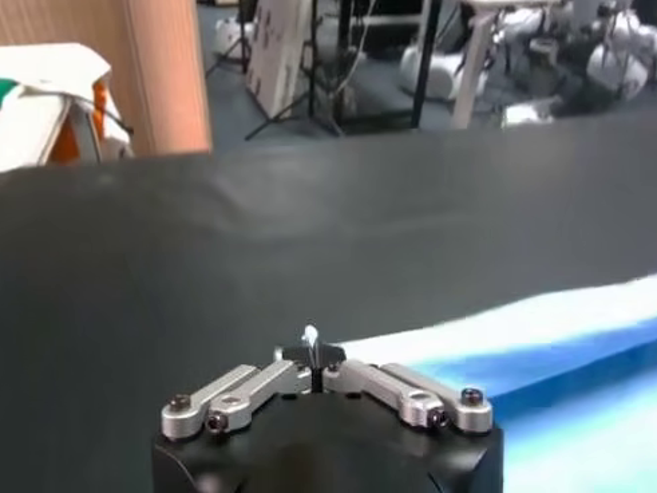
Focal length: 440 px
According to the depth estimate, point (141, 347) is 30 centimetres from the camera.
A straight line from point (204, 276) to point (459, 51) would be 307 centimetres long.
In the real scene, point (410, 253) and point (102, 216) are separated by 30 centimetres, point to point.
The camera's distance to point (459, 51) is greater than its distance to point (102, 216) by 255 centimetres.
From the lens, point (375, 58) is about 367 centimetres away.
